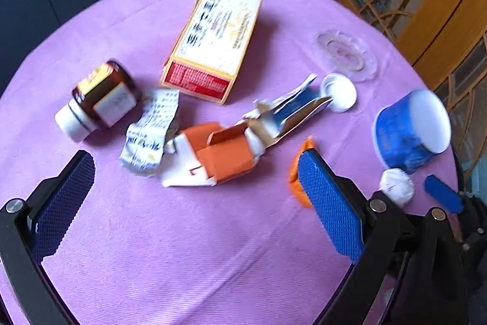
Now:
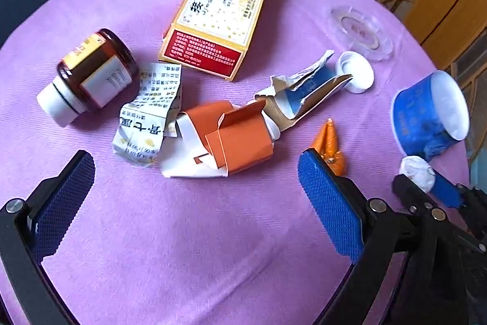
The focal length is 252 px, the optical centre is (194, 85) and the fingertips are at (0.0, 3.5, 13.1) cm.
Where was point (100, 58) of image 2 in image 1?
[109, 85]
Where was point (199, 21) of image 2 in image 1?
[194, 53]
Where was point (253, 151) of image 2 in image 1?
[237, 165]
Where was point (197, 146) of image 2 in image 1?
[191, 160]
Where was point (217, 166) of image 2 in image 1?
[207, 177]
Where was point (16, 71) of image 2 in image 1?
[32, 93]
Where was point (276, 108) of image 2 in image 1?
[262, 127]
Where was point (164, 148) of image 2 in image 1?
[164, 162]
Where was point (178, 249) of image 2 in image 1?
[174, 247]
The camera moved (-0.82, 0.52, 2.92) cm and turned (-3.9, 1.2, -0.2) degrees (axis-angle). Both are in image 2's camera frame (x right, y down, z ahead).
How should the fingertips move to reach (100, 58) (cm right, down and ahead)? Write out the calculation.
In image 1: (109, 85)
Lens distortion: too large to triangulate
Depth by eye ≈ 15.0 cm
Right of the camera ≈ -6.0 cm
Down from the camera ≈ -1.7 cm
From the fingertips = (right, down, depth) - fingertips = (-6.0, -1.7, 15.0) - (0.0, 3.5, 13.1) = (-6.0, -5.2, 1.9) cm
Between the fingers? no
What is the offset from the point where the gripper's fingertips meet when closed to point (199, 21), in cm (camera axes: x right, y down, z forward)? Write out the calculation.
In image 1: (194, 53)
Lens distortion: too large to triangulate
Depth by eye ≈ 18.4 cm
Right of the camera = (x - centre x) × depth / focal length = (199 - 194) × 18.4 / 252 = 0.4 cm
Down from the camera = (y - centre y) × depth / focal length = (21 - 85) × 18.4 / 252 = -4.7 cm
From the fingertips = (right, down, depth) - fingertips = (0.4, -4.7, 18.4) - (0.0, 3.5, 13.1) = (0.4, -8.2, 5.3) cm
Between the fingers? no
